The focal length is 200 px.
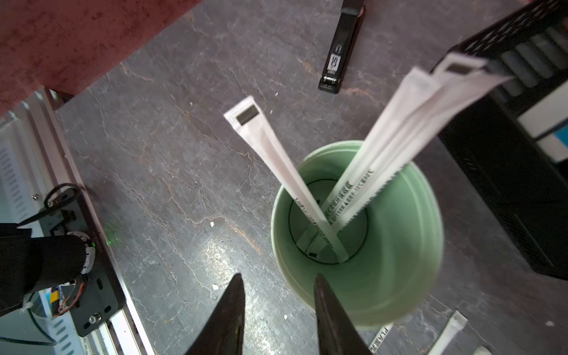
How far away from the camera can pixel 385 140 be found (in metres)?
0.119

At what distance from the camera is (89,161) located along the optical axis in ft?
1.103

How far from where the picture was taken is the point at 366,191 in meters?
0.148

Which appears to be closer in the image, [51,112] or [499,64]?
[499,64]

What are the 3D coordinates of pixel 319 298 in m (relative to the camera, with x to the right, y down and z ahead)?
(0.016, 0.047, 0.081)

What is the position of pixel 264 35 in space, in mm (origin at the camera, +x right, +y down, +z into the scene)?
(-27, -218, 339)

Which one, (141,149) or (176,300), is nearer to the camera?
(176,300)

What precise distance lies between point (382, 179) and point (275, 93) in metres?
0.233

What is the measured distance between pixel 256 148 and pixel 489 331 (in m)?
0.339

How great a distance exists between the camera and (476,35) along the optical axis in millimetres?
206

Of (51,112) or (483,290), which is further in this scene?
(51,112)

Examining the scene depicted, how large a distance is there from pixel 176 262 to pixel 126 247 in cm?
8.6

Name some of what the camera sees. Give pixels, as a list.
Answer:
- storage container [399,245]

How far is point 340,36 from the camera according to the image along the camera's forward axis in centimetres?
27.3

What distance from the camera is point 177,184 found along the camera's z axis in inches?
12.20

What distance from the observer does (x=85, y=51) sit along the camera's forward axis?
0.375m

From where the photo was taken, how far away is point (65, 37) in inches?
13.52

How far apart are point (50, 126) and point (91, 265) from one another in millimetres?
256
